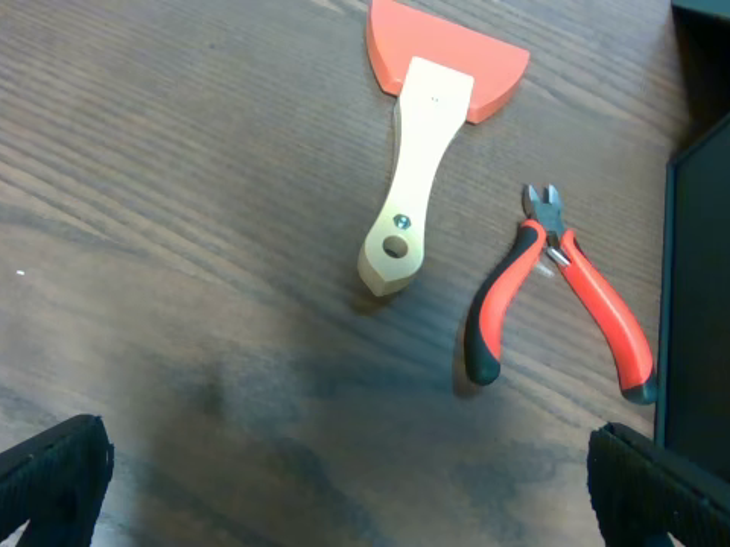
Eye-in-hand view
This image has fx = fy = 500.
What's the depth to the point at (174, 246)? I need it in metres. No need to be exact. Reply in plain English.
Answer:
That's 0.20 metres.
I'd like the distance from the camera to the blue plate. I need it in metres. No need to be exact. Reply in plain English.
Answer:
I'd need a view that shows the blue plate, and this one doesn't.
Locate the cutters and estimate the distance from the camera (metres).
Answer:
(592, 290), 0.22 metres
